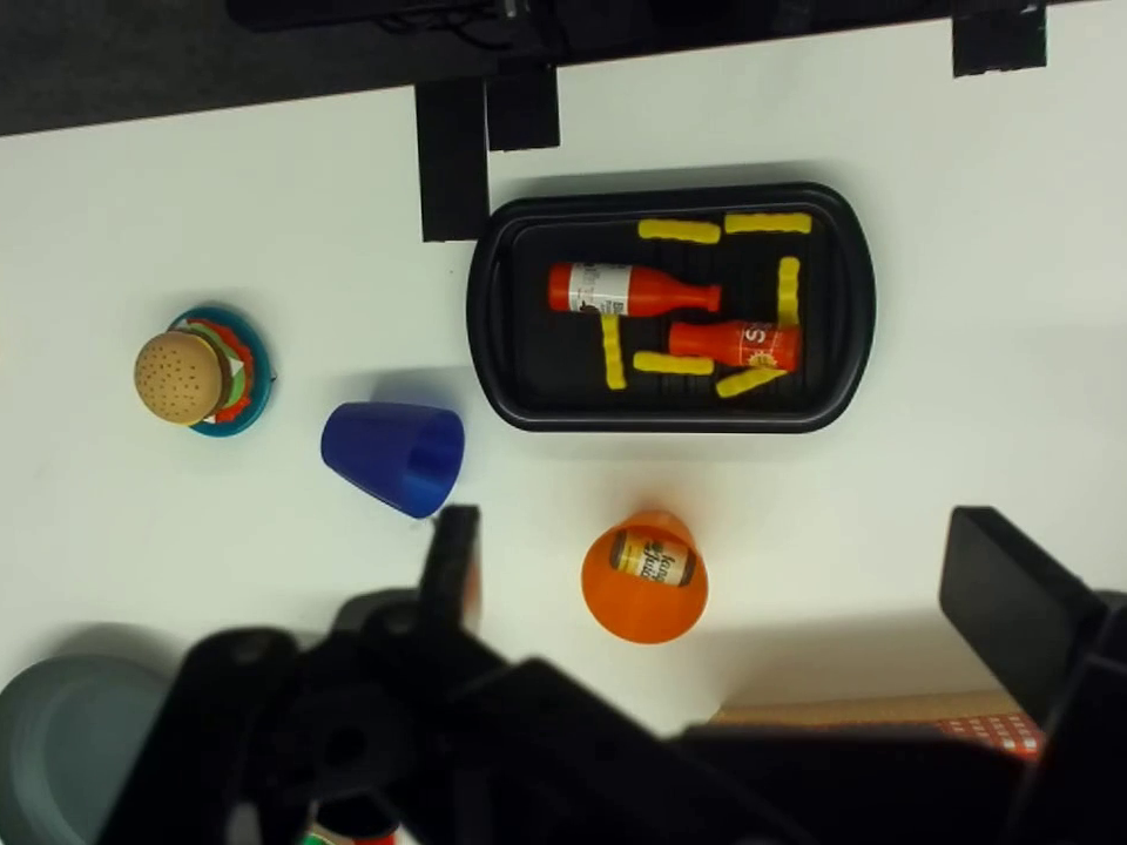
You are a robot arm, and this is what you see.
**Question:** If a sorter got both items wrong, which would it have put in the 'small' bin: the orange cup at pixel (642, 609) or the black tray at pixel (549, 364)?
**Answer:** the black tray

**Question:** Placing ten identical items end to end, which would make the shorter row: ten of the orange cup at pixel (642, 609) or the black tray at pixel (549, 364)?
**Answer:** the orange cup

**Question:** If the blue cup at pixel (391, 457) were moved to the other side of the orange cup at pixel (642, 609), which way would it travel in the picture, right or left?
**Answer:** right

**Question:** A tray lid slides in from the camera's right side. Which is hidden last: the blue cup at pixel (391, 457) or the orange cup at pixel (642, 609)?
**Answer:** the blue cup

